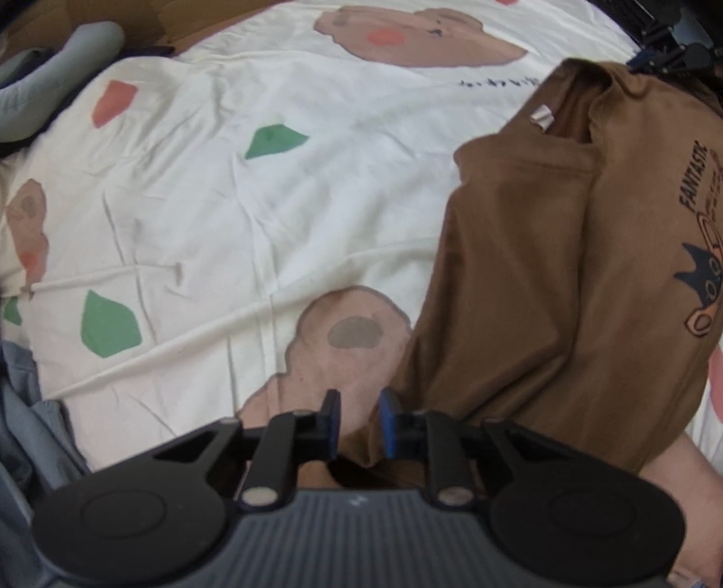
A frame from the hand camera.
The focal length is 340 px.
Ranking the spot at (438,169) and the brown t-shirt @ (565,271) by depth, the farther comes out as the spot at (438,169).
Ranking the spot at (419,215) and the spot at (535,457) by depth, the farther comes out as the spot at (419,215).
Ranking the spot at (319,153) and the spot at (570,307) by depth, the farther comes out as the spot at (319,153).
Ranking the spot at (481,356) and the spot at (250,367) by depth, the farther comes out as the spot at (250,367).
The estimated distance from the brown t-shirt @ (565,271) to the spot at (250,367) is 18.2 cm.
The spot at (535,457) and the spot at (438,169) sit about 19.4 cm from each other.
